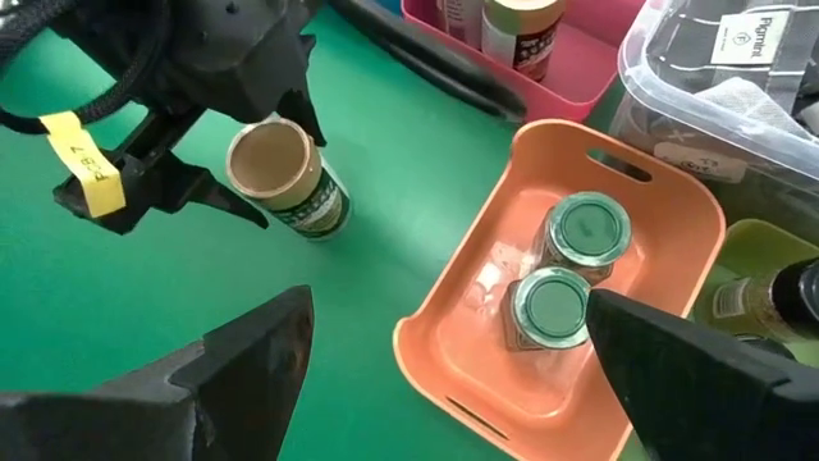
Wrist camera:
Centering the claw on the shallow orange plastic bin at [532, 398] means moving it 3.0 inches right and 6.6 inches down.
To line up with the green-topped jar at [584, 234], the gripper must shift right.
Along the gripper's pointing direction, the shallow orange plastic bin at [532, 398] lies ahead of the fingertips by 5.9 inches.
